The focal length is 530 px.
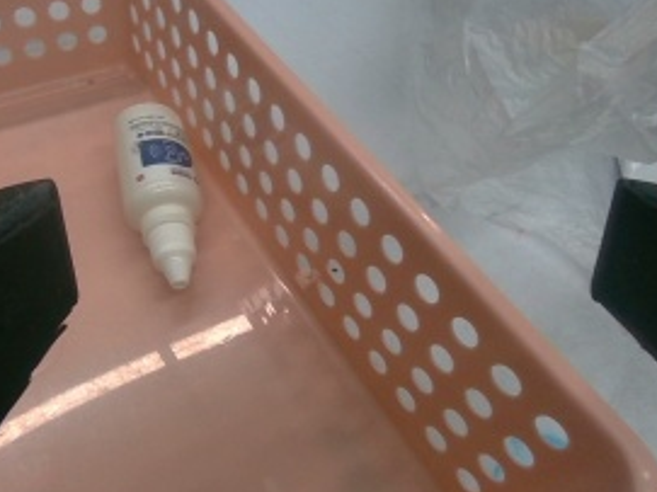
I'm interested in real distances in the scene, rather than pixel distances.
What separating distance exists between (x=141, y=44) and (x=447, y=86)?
17.1 centimetres

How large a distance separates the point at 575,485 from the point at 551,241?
15.1cm

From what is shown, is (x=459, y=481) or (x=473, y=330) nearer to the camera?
(x=473, y=330)

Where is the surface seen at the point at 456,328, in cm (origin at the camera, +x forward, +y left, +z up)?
(14.0, -3.3, -2.2)

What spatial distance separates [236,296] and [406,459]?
0.280ft

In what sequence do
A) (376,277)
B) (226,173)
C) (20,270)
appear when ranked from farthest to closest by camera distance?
1. (226,173)
2. (376,277)
3. (20,270)

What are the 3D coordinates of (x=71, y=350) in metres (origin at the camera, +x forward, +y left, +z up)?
(0.183, 0.091, -0.037)

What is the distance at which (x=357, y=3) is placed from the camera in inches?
13.59

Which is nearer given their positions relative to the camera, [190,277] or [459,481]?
[459,481]

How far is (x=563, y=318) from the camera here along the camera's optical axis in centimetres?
23.2

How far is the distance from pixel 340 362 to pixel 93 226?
11.5 centimetres

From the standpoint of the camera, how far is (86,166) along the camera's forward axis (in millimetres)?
231

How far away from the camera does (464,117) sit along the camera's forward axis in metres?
0.30

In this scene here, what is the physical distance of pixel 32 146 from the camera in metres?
0.23

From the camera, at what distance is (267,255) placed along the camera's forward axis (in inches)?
8.55

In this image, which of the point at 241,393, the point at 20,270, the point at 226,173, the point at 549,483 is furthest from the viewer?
the point at 226,173

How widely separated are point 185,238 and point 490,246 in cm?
14.0

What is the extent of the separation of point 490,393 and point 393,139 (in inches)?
6.61

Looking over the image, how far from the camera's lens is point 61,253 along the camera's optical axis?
78 millimetres

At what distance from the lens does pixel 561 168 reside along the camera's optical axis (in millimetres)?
285

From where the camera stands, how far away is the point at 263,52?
16.9 cm

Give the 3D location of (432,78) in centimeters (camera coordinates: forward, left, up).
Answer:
(31.0, -6.1, 9.9)
